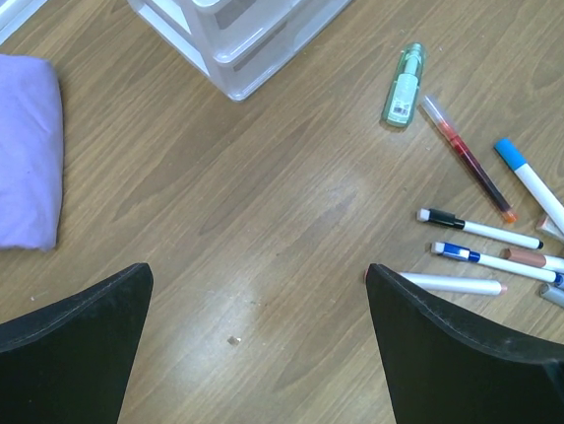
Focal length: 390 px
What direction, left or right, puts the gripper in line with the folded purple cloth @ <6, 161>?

left

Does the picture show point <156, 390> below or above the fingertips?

below

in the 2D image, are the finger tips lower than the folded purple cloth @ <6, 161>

yes

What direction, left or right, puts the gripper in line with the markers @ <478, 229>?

right

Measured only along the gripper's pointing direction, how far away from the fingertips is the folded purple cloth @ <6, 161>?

7.4in

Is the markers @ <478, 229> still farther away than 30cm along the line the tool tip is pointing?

no

